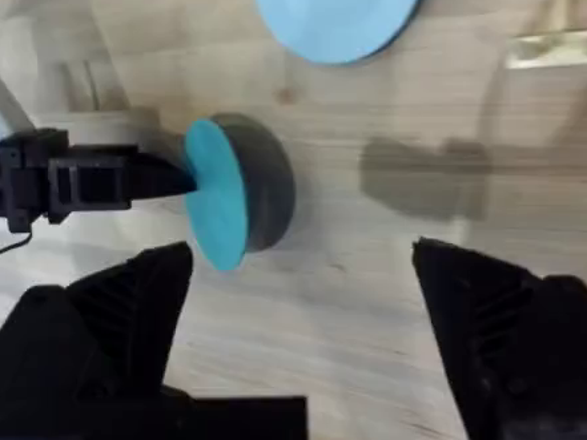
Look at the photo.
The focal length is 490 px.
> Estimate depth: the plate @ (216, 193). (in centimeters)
36.8cm
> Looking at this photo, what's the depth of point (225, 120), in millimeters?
375mm
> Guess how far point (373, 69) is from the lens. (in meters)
0.305m
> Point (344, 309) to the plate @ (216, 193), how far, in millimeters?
131mm
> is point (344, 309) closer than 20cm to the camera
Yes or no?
no
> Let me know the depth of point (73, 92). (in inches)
17.8in
